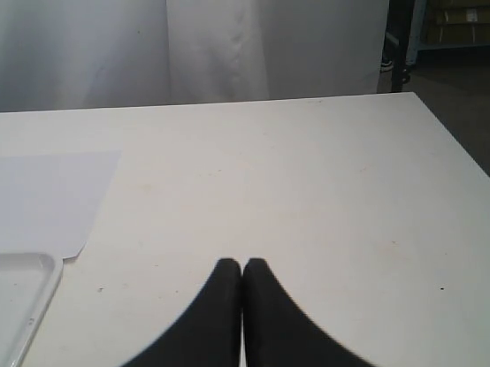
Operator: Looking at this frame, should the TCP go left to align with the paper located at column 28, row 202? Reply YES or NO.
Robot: YES.
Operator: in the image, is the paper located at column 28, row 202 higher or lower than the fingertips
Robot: The paper located at column 28, row 202 is higher in the image.
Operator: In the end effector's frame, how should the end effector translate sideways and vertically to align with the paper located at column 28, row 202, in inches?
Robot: To center the paper located at column 28, row 202 on the tool axis, the gripper moves 9 inches to the left and 4 inches down.
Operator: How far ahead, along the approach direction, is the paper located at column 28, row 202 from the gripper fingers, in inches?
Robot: The remaining forward travel before the fingers are even with the paper located at column 28, row 202 is 14 inches.
